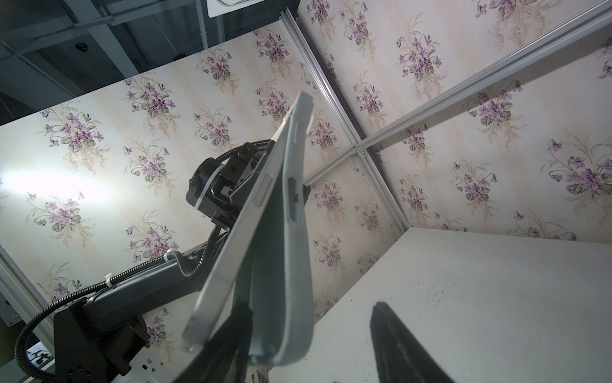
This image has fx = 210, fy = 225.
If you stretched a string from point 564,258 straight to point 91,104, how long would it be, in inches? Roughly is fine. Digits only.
48
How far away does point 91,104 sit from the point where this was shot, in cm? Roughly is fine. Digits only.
61
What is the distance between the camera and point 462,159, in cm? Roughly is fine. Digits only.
62
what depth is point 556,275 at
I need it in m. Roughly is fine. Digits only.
0.42
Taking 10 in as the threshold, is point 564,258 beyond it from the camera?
yep
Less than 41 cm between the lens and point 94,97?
nope
